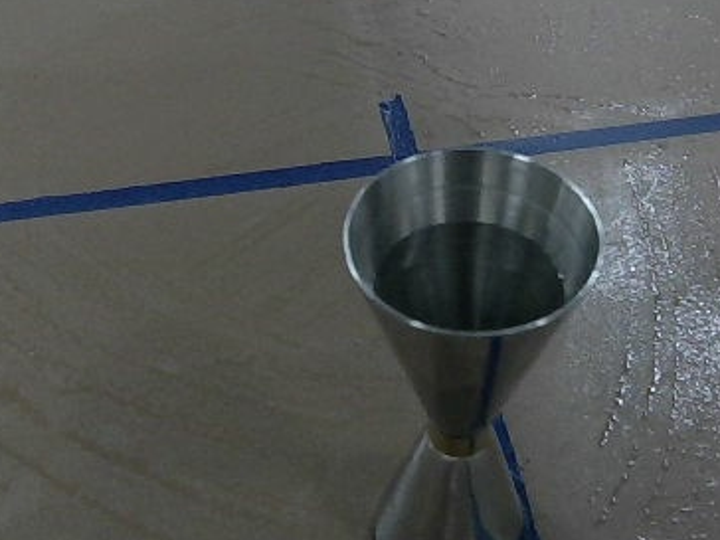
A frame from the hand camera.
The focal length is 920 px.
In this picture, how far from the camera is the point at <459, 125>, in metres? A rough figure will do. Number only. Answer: 0.37
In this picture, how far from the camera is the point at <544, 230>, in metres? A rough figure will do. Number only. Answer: 0.18
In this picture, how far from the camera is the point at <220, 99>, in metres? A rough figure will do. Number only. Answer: 0.38
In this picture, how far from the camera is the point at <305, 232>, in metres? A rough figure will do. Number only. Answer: 0.33
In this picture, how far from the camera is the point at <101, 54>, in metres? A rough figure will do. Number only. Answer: 0.41
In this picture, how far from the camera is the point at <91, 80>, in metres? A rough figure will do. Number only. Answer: 0.39
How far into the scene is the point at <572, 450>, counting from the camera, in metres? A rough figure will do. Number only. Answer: 0.27
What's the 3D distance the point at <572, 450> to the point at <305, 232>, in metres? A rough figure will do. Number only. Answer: 0.12
